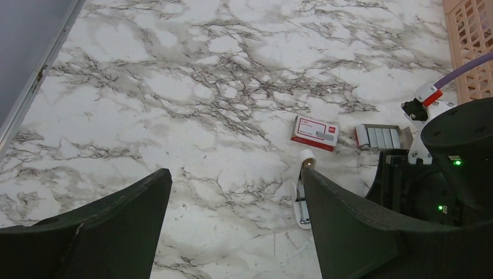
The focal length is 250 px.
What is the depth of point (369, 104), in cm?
43.4
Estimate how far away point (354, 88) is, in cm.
44.3
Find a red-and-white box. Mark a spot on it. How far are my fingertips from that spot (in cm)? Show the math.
Where the fingertips would meet: at (236, 174), depth ≈ 14.9 cm
Red-and-white box: at (314, 133), depth ≈ 38.8 cm
Ahead = object depth - fingertip depth = 38.8 - 14.9 = 23.9 cm
Right of the fingertips ≈ 10.8 cm
Down from the fingertips ≈ -3.3 cm
Straight-line distance = √(ahead² + right² + down²) = √(23.9² + 10.8² + (-3.3)²) = 26.4 cm
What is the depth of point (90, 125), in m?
0.37
